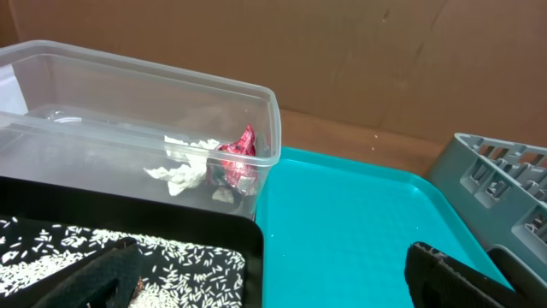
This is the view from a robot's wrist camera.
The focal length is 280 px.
how far the grey dish rack at (487, 172) from gripper fingers
Report lengths in cm. About 44.1cm
